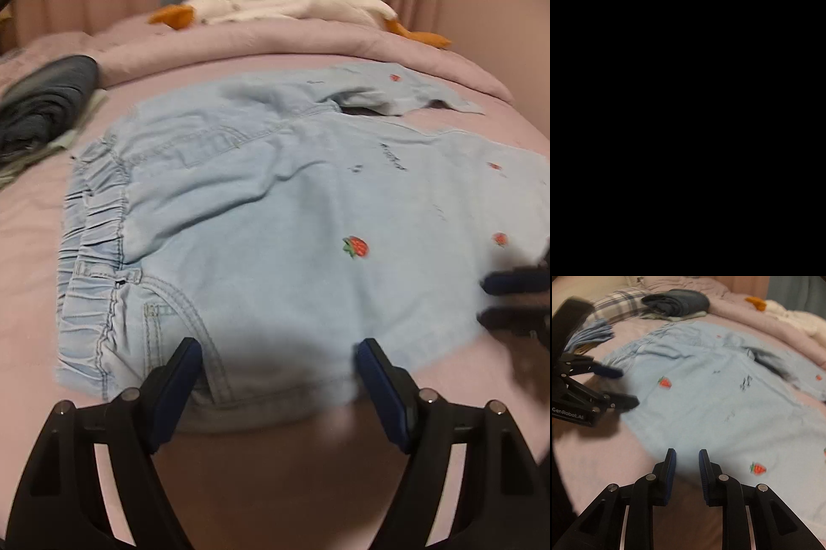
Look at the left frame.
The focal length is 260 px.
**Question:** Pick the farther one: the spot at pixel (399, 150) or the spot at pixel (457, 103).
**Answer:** Probably the spot at pixel (457, 103).

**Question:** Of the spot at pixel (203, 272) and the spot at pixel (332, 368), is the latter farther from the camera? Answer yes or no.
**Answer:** No.

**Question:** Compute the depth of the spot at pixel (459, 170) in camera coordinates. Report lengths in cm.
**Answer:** Depth: 18 centimetres.

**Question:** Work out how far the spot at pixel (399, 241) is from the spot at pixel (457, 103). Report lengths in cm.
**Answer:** Approximately 43 centimetres.

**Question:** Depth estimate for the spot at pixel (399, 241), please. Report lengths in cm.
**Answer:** About 14 centimetres from the camera.

